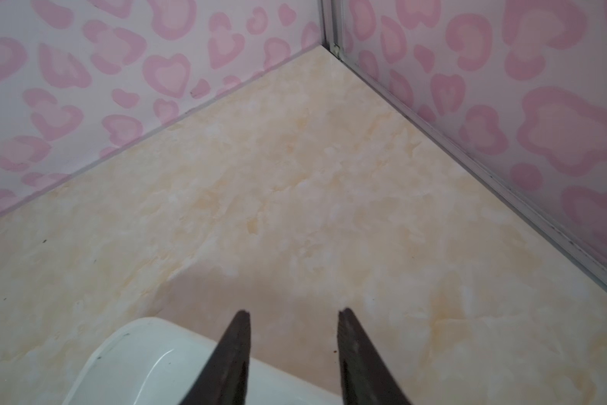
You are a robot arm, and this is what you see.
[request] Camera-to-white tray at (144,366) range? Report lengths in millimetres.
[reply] 249 millimeters
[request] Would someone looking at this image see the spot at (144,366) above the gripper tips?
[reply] no
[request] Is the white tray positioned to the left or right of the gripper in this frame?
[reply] left
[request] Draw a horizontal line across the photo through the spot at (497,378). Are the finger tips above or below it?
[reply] above
